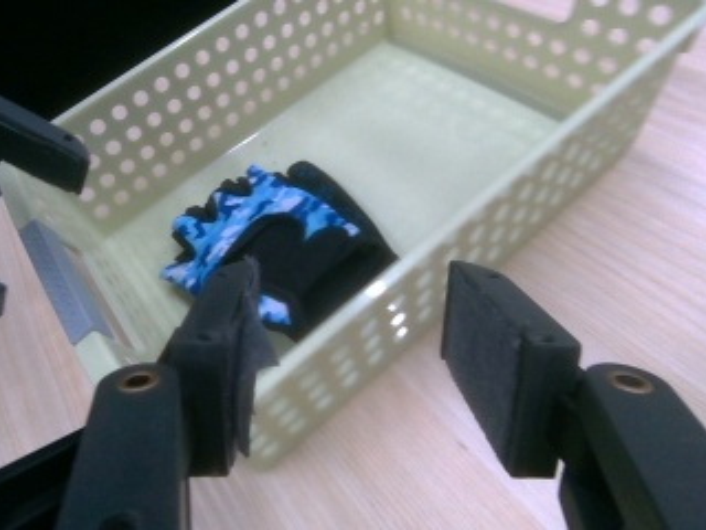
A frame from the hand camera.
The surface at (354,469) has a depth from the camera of 8.3 inches.
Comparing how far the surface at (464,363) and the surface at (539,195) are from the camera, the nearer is the surface at (464,363).
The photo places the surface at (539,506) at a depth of 7.7 inches.
